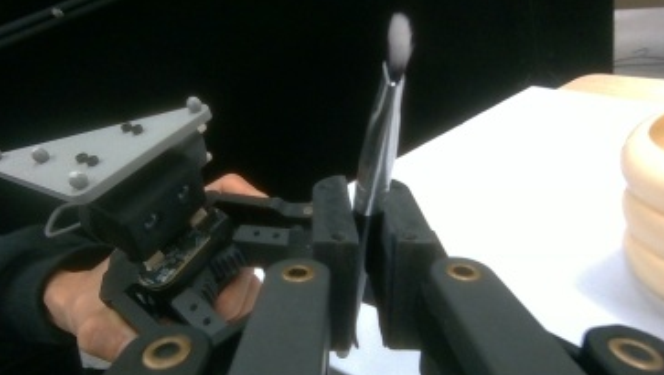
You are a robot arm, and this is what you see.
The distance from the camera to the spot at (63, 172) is 15.3 cm.
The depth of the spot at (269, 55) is 104.0 cm.
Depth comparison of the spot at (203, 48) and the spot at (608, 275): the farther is the spot at (203, 48).
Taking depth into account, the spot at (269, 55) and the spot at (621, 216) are 90.3 cm apart.
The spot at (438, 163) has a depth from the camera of 47.6 cm.
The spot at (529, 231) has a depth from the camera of 33.6 cm.
